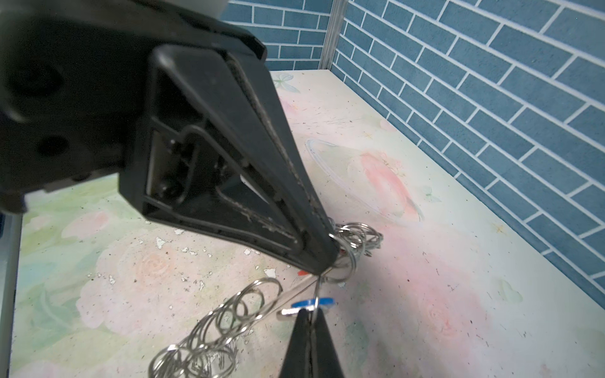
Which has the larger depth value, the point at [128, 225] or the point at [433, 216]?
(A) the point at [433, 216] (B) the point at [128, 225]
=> (A) the point at [433, 216]
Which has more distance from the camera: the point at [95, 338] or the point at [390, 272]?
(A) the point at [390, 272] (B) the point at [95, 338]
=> (A) the point at [390, 272]
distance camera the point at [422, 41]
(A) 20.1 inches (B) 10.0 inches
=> (A) 20.1 inches
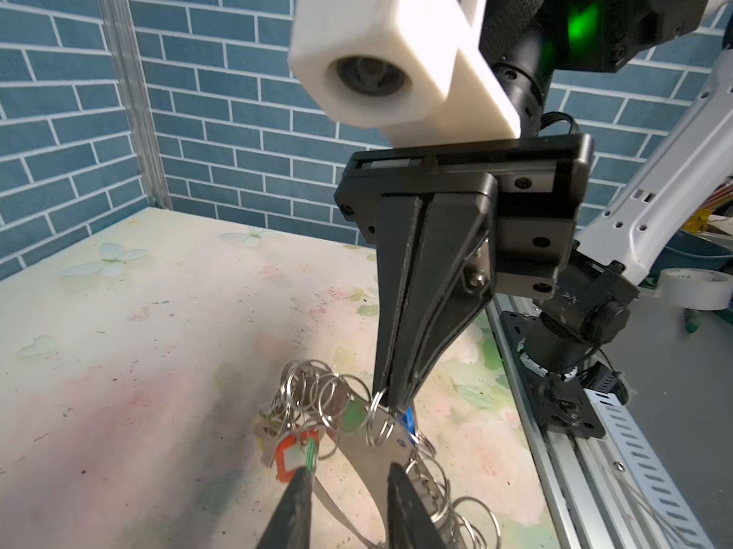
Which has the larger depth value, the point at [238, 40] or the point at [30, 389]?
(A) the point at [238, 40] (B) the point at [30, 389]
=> (A) the point at [238, 40]
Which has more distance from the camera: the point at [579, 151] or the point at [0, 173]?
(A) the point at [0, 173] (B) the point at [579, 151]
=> (A) the point at [0, 173]
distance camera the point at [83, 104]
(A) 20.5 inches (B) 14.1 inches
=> (A) 20.5 inches
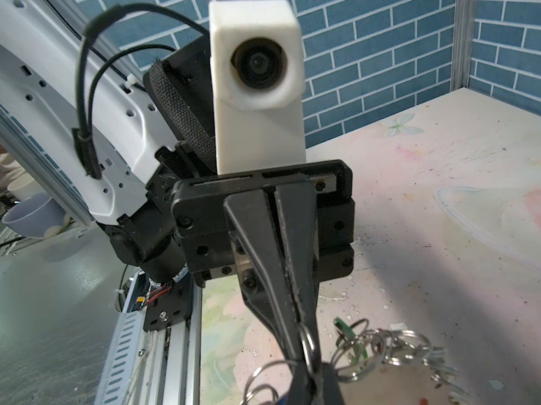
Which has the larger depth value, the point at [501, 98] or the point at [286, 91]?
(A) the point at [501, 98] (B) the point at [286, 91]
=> (A) the point at [501, 98]
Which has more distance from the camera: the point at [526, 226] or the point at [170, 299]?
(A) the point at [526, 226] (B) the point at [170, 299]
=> (B) the point at [170, 299]
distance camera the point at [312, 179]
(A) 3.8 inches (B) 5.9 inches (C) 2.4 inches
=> (B) 5.9 inches
